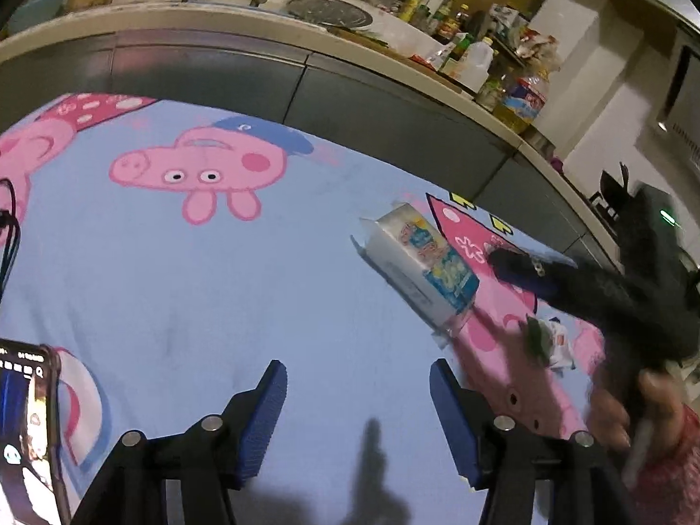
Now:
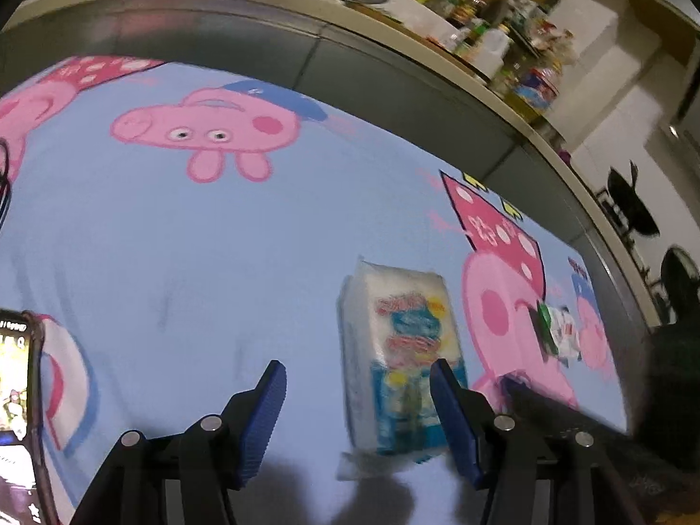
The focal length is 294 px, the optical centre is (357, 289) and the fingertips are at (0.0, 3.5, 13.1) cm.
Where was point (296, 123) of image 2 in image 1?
[283, 158]
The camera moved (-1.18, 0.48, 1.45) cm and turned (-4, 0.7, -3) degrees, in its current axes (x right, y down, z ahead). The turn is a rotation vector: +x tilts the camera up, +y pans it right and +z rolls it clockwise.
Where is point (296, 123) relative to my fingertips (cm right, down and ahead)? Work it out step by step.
Match in image 1: (283, 158)
Lens distortion: too large to triangulate
Depth by eye ~ 25.9 cm
Right of the camera ~ -6.2 cm
Down from the camera ~ -16.8 cm
Offset = (right, down, depth) - fingertips = (-6.2, -16.8, 25.9) - (0.0, 3.5, 13.1) = (-6.2, -20.3, 12.8) cm
Between the fingers? no
